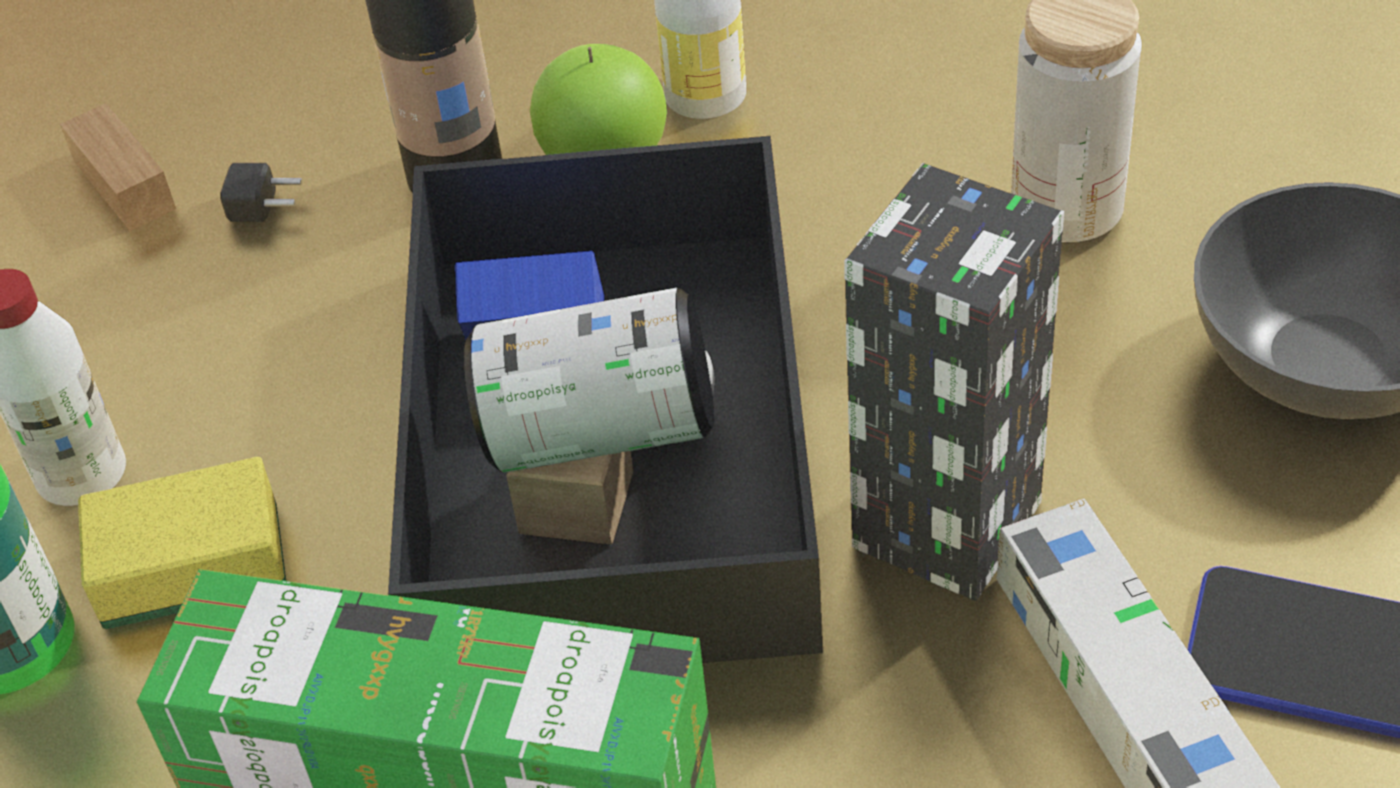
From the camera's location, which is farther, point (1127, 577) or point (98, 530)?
point (98, 530)

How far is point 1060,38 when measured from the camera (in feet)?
3.609

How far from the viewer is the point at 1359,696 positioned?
3.186 ft

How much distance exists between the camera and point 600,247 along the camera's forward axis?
1.216 metres

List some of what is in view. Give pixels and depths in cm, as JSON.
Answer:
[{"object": "sponge", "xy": [175, 538], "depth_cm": 104.6}, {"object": "charger", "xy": [252, 192], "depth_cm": 124.2}]

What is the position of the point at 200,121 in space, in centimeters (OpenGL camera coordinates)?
(-31.7, 17.3, -132.9)

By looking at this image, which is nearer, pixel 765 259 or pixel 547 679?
pixel 547 679

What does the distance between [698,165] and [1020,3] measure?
0.301 meters

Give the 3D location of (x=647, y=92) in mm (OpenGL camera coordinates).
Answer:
(-31, 176, -1224)

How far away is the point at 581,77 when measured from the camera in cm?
121.6

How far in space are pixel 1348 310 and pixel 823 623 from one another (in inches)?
13.83

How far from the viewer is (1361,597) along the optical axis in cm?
100.9

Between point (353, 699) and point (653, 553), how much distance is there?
0.270 m

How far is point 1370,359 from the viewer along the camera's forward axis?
1.118 meters

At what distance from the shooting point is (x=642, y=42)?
4.438ft

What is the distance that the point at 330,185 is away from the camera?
4.195 ft

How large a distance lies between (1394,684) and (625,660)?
0.384 m
